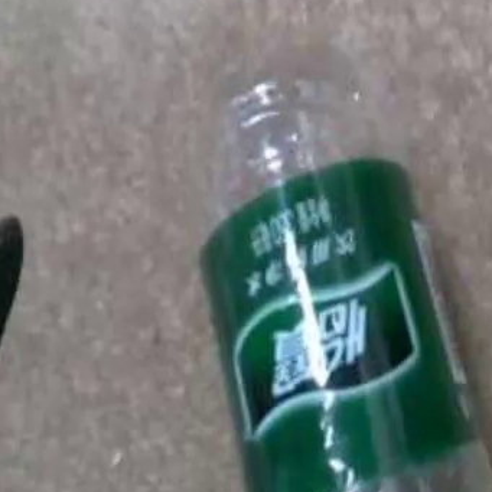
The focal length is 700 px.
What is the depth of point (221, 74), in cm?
25.7
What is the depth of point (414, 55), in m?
0.24
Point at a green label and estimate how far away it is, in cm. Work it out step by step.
Pixel: (345, 380)
Edge pixels: (224, 365), (439, 308)
Size in pixels = sqrt((439 - 224)**2 + (365 - 308)**2) = 222 px
Real size ~ 5.5 cm
Depth = focal length * real size / size in pixels = 700 * 5.5 / 222 = 17.3 cm
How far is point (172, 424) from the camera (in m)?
0.23
